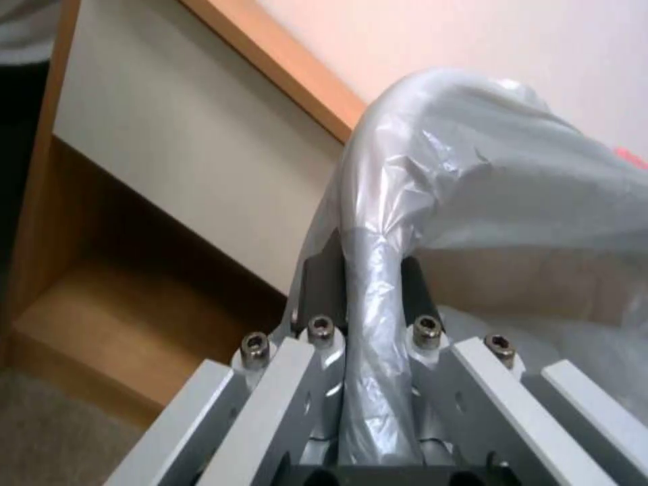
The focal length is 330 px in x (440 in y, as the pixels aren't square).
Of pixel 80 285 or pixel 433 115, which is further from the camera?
pixel 80 285

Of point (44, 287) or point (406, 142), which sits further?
point (44, 287)

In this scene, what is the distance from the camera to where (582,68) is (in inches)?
24.34

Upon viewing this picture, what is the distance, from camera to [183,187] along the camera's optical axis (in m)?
0.326

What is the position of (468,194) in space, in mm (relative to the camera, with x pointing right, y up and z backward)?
(68, 17, -156)

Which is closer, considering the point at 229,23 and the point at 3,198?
the point at 229,23

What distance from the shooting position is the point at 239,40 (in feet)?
0.881

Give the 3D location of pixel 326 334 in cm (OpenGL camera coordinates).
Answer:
(0.0, -2.0, -9.8)

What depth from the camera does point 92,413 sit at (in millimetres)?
433

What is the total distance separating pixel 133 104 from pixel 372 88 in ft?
1.420

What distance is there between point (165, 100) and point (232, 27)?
0.085 meters

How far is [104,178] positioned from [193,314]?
0.212 m

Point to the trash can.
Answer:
(514, 280)

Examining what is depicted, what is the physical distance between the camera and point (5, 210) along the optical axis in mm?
483

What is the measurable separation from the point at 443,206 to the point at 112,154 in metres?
0.310

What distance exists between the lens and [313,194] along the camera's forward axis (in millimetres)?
330

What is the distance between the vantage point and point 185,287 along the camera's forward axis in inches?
23.22

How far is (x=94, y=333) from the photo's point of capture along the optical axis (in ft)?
1.451
